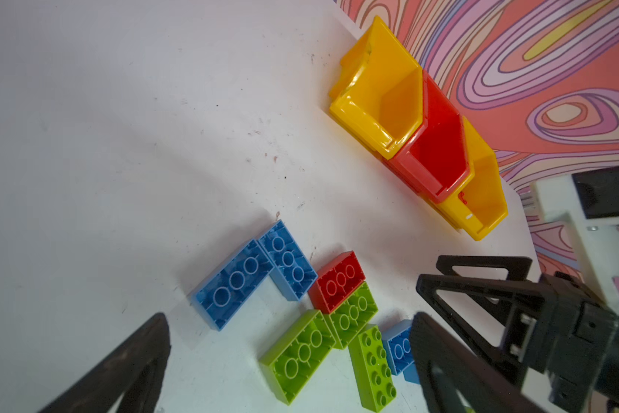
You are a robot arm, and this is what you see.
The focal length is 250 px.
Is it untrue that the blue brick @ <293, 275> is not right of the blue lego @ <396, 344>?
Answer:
no
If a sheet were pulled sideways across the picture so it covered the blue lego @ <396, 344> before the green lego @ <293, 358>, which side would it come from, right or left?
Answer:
right
